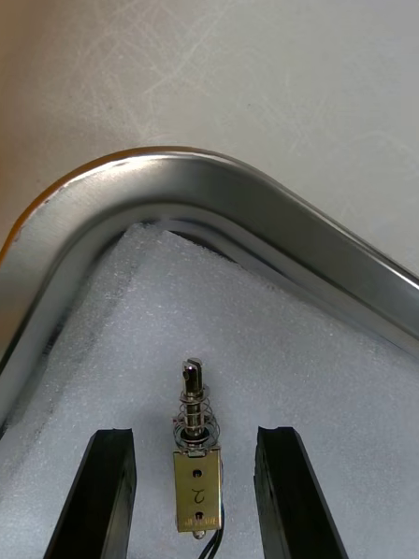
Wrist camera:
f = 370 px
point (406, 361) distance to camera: 12 cm
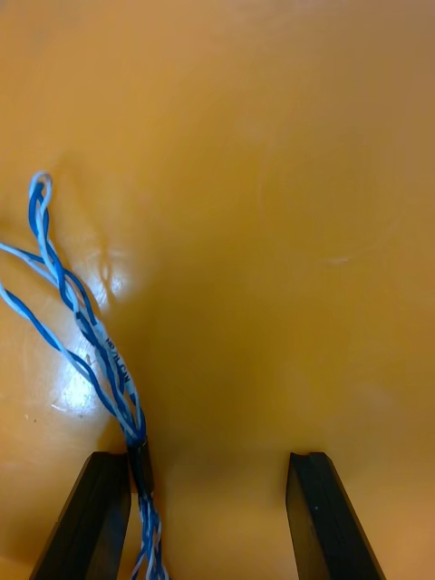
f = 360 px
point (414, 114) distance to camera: 7 cm
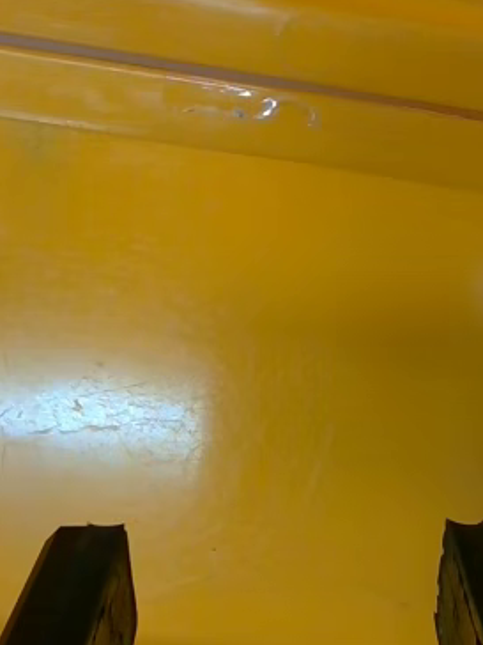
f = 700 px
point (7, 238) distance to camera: 23 cm
